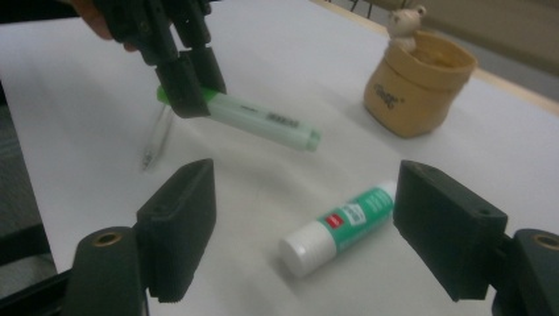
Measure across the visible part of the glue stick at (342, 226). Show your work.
Physical span ≈ 2.4 cm
Edge pixels: (332, 209), (352, 243)
Apparent span = sqrt((352 - 332)^2 + (243 - 209)^2) = 39 px
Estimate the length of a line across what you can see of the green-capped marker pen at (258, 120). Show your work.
Physical span ≈ 1.8 cm
Edge pixels: (254, 133), (263, 109)
Apparent span = sqrt((263 - 254)^2 + (133 - 109)^2) = 26 px
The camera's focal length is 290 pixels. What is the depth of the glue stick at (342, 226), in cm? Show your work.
Depth = focal length * physical span / apparent span = 290 * 2.4 / 39 = 17.8 cm
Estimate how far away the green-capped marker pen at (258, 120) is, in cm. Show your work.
Depth = focal length * physical span / apparent span = 290 * 1.8 / 26 = 20.1 cm
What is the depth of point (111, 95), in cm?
28.7
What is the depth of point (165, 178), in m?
0.221
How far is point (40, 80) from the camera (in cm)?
29.2
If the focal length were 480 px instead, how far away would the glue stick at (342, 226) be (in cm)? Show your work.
Depth = focal length * physical span / apparent span = 480 * 2.4 / 39 = 29.5 cm
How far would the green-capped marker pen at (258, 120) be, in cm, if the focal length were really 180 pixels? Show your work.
Depth = focal length * physical span / apparent span = 180 * 1.8 / 26 = 12.5 cm
